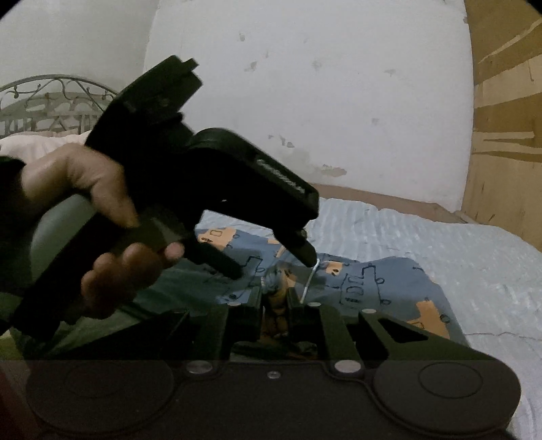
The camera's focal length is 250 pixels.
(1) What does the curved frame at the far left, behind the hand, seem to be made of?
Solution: It seems to be made of metal.
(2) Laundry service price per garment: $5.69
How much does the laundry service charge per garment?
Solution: The laundry service charges $5.69 per garment.
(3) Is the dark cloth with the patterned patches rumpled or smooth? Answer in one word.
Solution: Rumpled
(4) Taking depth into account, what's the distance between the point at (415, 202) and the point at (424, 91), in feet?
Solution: 2.2 ft.
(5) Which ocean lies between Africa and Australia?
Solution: The Indian Ocean lies between Africa and Australia.
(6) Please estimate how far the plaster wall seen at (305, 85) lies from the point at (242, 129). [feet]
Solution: 1.6 ft.
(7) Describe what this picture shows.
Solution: A hand holds a black device near a dark piece of fabric with tan patterned patches lying on a bed, with pale walls behind it.
